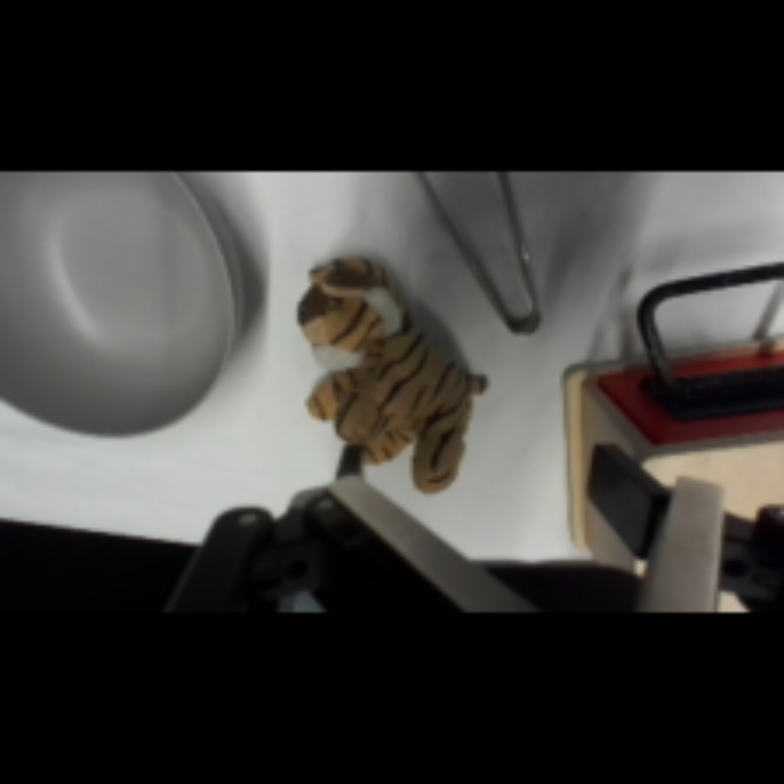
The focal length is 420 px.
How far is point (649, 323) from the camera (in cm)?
22.2
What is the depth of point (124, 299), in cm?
27.9
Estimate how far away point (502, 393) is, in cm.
29.7
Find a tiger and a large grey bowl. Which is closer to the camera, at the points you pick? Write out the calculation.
Tiger: pixel (390, 390), depth ≈ 23.4 cm
Large grey bowl: pixel (117, 295), depth ≈ 27.8 cm
Depths: 23.4 < 27.8
Answer: tiger
